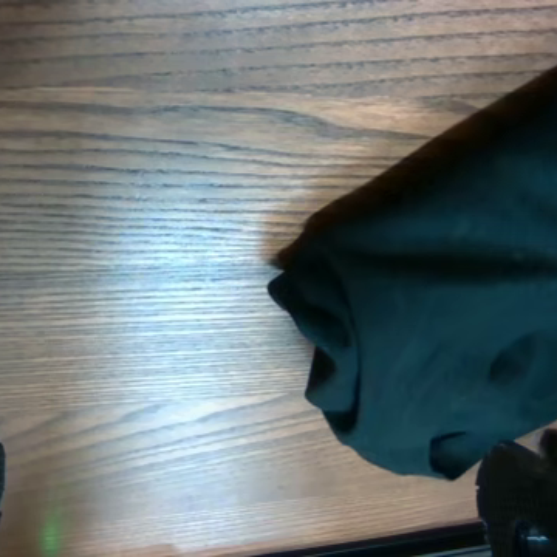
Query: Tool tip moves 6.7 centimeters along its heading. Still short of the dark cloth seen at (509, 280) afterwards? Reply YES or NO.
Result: YES
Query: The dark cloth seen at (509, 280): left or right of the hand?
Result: right
